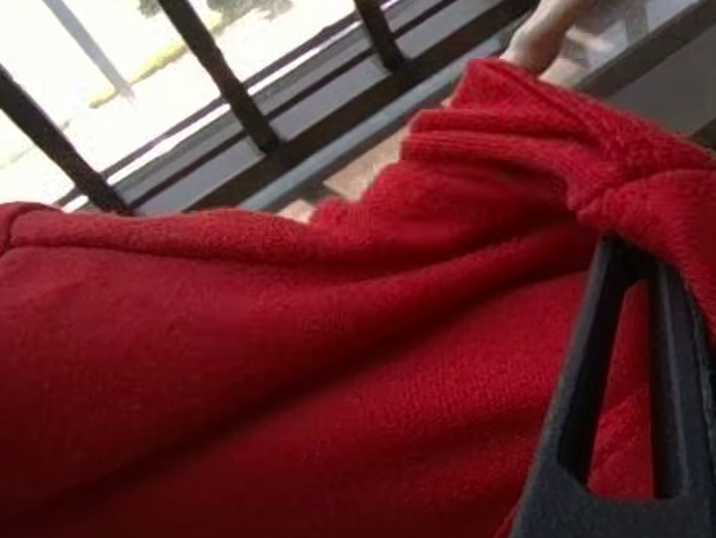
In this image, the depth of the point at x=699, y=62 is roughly 1.015 meters.
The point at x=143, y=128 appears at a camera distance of 0.954 meters.
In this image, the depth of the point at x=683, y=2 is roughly 0.951 meters.
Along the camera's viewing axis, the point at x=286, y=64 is 0.988 meters out.
